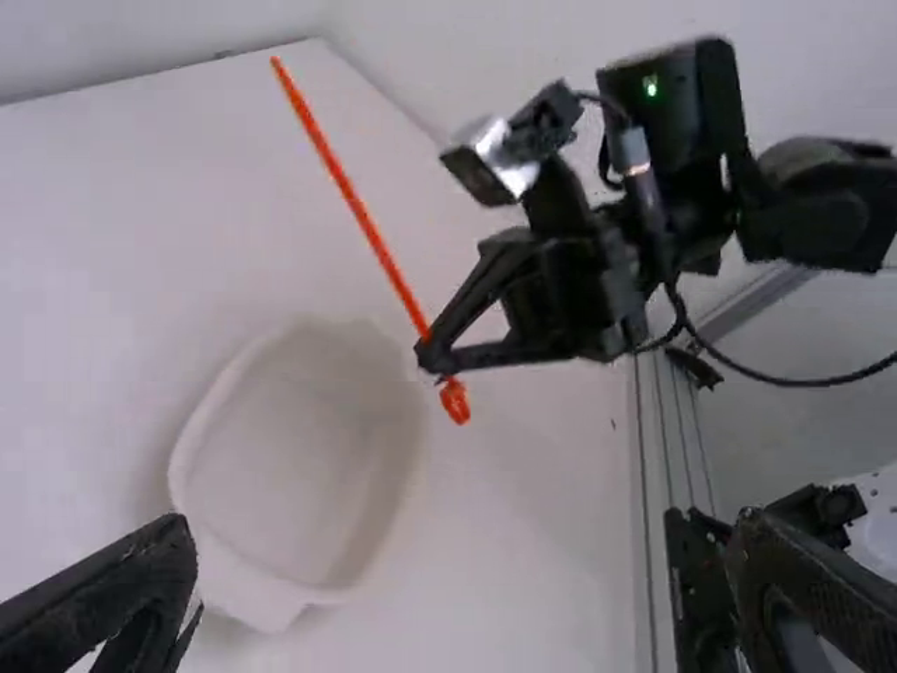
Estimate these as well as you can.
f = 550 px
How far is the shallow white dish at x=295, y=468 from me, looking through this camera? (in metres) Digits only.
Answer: 0.371
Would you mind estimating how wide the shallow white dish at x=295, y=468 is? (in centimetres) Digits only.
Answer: 14.2
